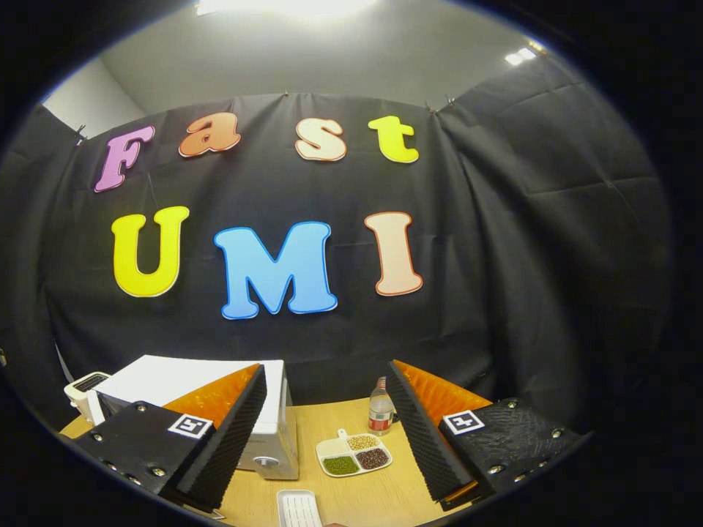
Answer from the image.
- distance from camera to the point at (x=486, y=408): 0.070 metres.
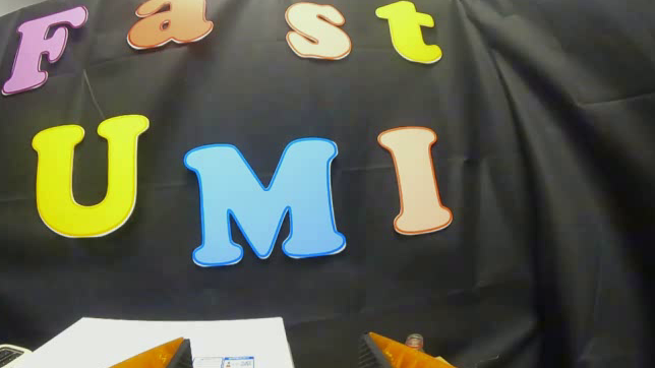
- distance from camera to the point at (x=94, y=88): 0.598 metres.
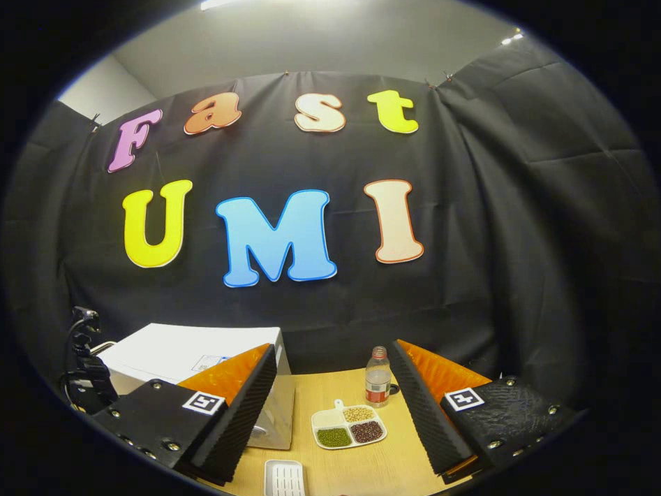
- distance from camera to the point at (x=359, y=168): 0.679 metres.
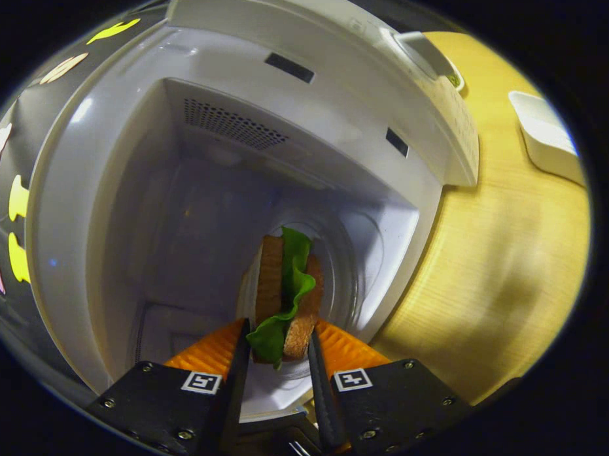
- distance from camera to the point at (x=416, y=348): 0.137 metres.
